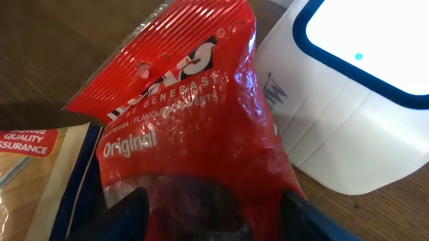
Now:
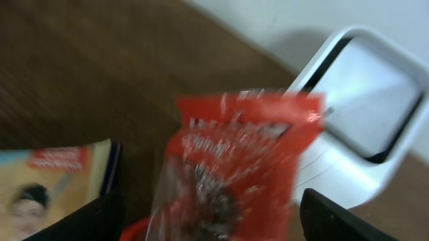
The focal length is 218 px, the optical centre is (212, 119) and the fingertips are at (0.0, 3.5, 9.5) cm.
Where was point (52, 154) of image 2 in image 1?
[14, 136]
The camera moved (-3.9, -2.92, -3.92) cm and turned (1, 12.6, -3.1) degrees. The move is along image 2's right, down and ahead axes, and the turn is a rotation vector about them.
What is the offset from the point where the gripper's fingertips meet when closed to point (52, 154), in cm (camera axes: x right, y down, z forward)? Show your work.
Match in image 1: (14, 136)
Lens distortion: small
With the camera's turn undone = (14, 136) rotated by (-1, -12.6, 3.1) degrees = (-99, 130)
Shift in x = -99 - 52 = -151 px
Pixels from centre = -99 - 212 = -311 px
Depth = (focal length * move right - pixels from centre * move ahead) / shift = (218 * (-3.9) - (-311) * (-3.92)) / (-151) = (-850.2 - 1219.12) / (-151) = -2069.32 / (-151) = 13.7 cm
Right of the camera = (x - centre x) * depth / focal length = (52 - 212) * 13.7 / 218 = -10.1 cm
Down from the camera = (y - centre y) * depth / focal length = (154 - 119) * 13.7 / 218 = 2.2 cm
From the fingertips = (right, down, depth) - fingertips = (-10.1, 2.2, 13.7) - (0.0, 3.5, 9.5) = (-10.1, -1.3, 4.2) cm
Between the fingers? no
